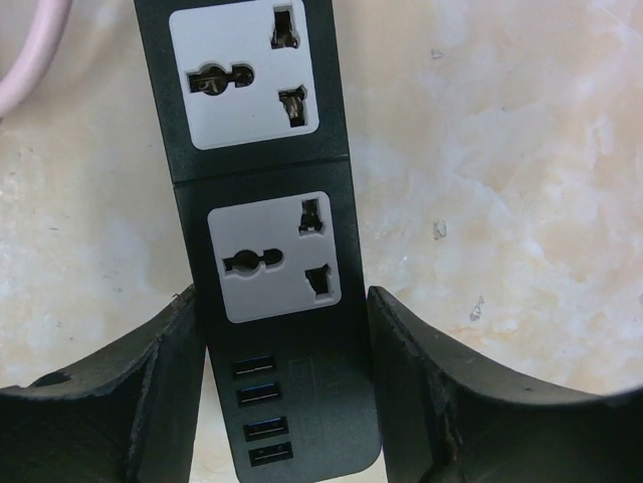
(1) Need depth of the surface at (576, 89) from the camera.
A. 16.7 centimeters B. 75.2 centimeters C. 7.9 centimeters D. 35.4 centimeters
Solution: A
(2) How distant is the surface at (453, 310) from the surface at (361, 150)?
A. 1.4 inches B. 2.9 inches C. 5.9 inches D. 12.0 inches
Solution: B
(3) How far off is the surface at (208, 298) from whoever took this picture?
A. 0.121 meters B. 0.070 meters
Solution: A
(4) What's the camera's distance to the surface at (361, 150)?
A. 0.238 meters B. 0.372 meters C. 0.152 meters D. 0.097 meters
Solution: C
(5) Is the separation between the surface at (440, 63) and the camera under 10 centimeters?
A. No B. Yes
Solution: A
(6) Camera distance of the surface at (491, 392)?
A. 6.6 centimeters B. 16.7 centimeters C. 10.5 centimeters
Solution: A
